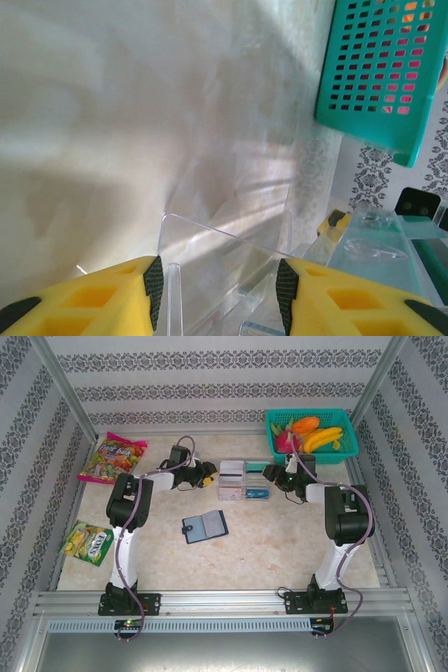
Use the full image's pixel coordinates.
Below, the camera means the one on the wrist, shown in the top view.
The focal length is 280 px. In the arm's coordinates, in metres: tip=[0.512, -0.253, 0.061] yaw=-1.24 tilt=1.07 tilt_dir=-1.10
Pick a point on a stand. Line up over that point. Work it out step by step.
Stand: pixel (224, 259)
Where the gripper would land: (138, 239)
Offset right in the image ≈ 0.072 m
Offset up in the image ≈ -0.055 m
Image right, in the arm's axes = (cos(yaw), sin(yaw)) = (cos(-1.24), sin(-1.24)) = (0.325, -0.946)
Image up, in the arm's axes = (-sin(yaw), cos(yaw)) = (0.946, 0.325)
Move = offset right × image right + offset up × image up = 0.072 × (0.325, -0.946) + (-0.055) × (0.946, 0.325) = (-0.029, -0.086) m
Target = tip + move = (0.512, -0.253) + (-0.029, -0.086) = (0.483, -0.339) m
Length of the move = √((-0.029)² + (-0.086)²) = 0.091 m
Already lined up (within 0.02 m)? 0.091 ≥ 0.02, so no
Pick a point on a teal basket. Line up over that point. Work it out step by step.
Teal basket: pixel (378, 70)
Where the gripper would land: (138, 239)
Offset right in the image ≈ 0.262 m
Offset up in the image ≈ 0.070 m
Image right, in the arm's axes = (cos(yaw), sin(yaw)) = (cos(-1.24), sin(-1.24)) = (0.325, -0.946)
Image up, in the arm's axes = (-sin(yaw), cos(yaw)) = (0.946, 0.325)
Move = offset right × image right + offset up × image up = 0.262 × (0.325, -0.946) + 0.070 × (0.946, 0.325) = (0.151, -0.225) m
Target = tip + move = (0.512, -0.253) + (0.151, -0.225) = (0.663, -0.478) m
Length of the move = √(0.151² + (-0.225)²) = 0.271 m
Already lined up (within 0.02 m)? 0.271 ≥ 0.02, so no
